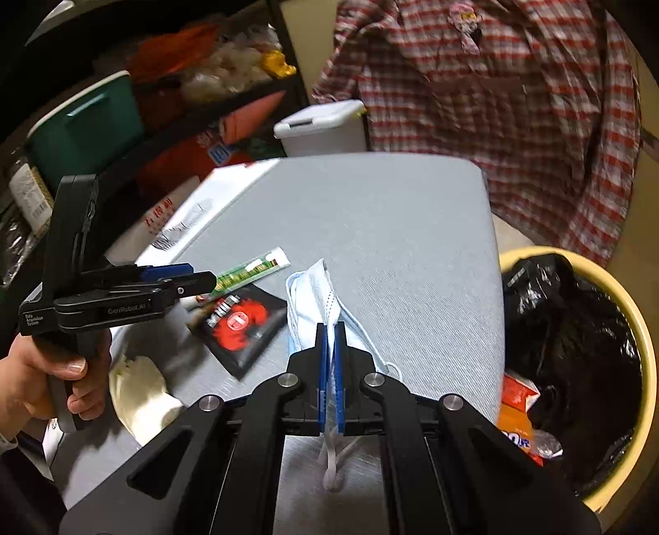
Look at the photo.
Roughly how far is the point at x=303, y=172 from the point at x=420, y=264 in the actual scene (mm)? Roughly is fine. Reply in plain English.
Measured point to point, the point at x=303, y=172 and the point at x=420, y=264 are 260 millimeters apart.
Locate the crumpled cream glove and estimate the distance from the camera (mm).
x=140, y=391, 148 millimeters
